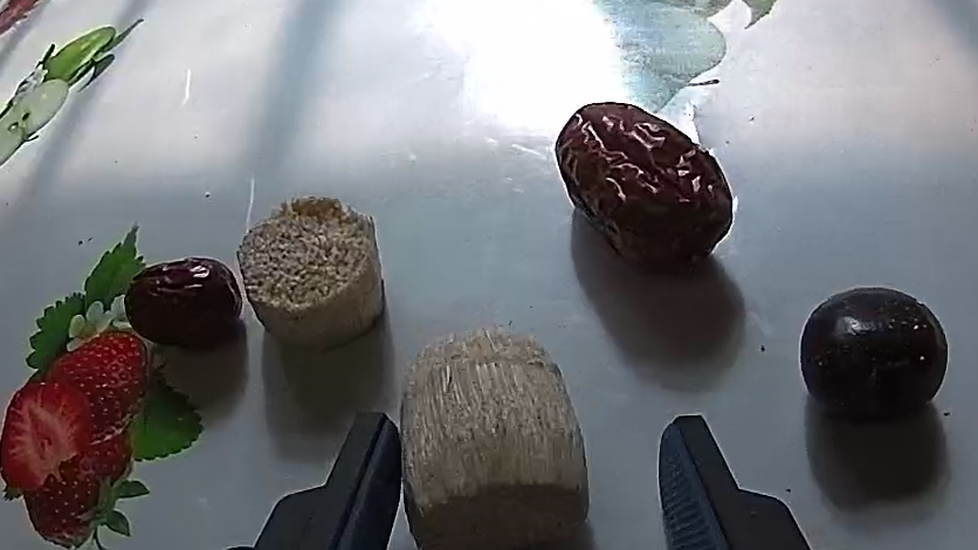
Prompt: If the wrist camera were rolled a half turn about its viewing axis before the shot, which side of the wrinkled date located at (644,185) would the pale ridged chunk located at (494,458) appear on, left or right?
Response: right

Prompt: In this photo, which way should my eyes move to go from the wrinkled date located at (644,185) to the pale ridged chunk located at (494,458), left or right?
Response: left

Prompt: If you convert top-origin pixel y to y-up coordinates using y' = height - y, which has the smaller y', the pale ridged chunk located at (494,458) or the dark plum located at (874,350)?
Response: the pale ridged chunk

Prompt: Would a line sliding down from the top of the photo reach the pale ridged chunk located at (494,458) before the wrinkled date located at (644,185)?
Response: no

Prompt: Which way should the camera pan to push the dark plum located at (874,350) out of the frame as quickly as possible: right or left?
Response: left

